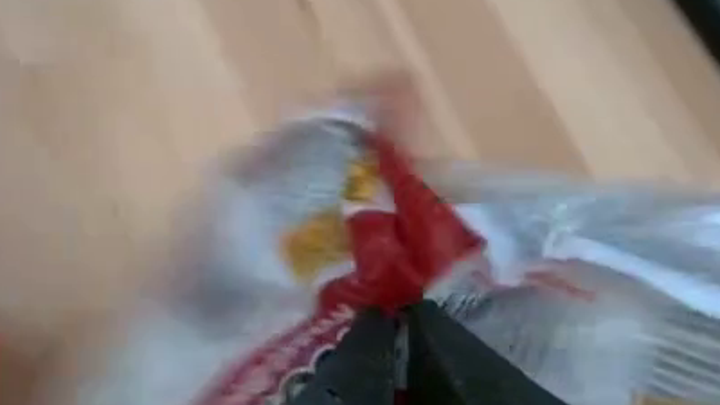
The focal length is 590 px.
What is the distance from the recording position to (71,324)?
23.3 centimetres

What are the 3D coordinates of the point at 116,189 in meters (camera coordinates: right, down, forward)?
(-0.108, -0.005, 0.254)

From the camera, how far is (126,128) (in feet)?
0.866

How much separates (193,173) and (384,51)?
0.111m

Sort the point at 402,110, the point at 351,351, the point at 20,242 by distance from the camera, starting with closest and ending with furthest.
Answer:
the point at 351,351, the point at 20,242, the point at 402,110

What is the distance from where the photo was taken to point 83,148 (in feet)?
0.847

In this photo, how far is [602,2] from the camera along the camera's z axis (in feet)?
1.047

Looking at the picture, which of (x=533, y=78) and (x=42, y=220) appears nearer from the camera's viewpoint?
(x=42, y=220)

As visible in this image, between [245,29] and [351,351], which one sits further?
[245,29]

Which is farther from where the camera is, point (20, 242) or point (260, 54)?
point (260, 54)

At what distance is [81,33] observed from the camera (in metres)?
0.277

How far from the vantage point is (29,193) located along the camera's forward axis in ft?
0.815

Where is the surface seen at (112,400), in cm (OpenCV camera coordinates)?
(-10.0, 7.9, 22.5)

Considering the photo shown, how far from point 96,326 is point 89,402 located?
30 millimetres

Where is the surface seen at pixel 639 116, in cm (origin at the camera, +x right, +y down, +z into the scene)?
(13.9, -4.3, 29.9)

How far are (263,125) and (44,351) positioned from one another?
0.135 meters

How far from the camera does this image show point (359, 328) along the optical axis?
0.091 m

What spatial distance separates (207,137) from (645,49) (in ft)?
0.747

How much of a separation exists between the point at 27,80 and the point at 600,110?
0.275m

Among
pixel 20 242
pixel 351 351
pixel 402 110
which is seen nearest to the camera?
pixel 351 351

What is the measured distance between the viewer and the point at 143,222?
9.87 inches

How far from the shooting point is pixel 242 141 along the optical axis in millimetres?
269

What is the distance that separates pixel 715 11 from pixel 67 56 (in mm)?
322
